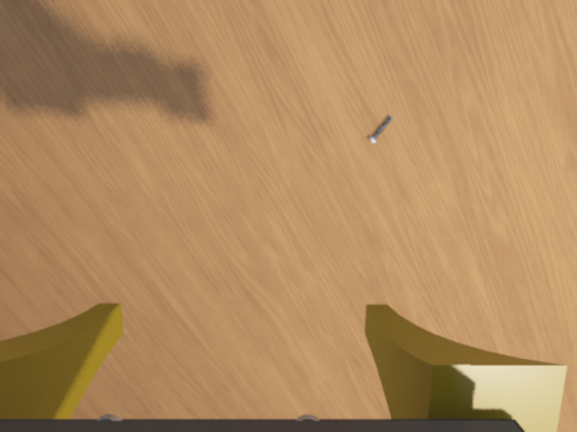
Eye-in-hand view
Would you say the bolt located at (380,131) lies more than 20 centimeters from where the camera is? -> yes
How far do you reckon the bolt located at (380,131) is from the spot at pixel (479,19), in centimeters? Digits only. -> 10.7
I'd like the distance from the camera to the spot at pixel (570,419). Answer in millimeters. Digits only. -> 461
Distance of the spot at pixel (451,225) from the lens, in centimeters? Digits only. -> 37.5
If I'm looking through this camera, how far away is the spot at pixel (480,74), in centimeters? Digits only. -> 31.5
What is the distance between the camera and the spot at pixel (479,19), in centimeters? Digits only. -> 29.9
